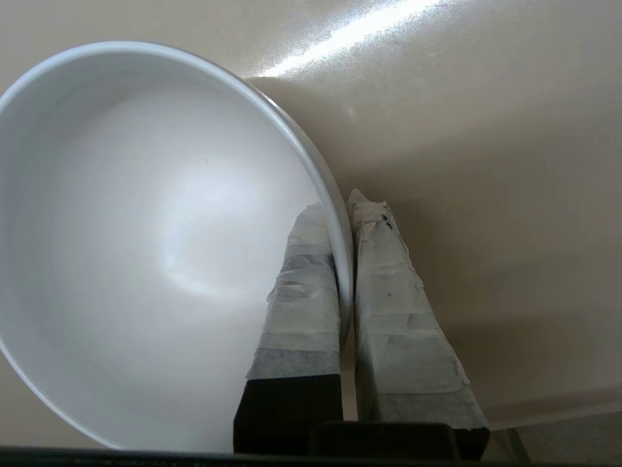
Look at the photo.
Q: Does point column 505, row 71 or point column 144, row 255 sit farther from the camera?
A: Point column 144, row 255
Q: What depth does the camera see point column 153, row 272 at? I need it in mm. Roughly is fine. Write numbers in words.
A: One hundred sixty-three millimetres
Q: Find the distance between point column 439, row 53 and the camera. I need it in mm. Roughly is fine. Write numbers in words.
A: One hundred forty-one millimetres
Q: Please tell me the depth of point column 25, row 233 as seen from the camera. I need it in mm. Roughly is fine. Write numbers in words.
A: One hundred thirty-seven millimetres
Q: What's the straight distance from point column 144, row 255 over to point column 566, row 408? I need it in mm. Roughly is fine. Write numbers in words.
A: One hundred seventy-nine millimetres
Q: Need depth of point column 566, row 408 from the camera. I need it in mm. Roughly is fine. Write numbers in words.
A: One hundred sixty-eight millimetres
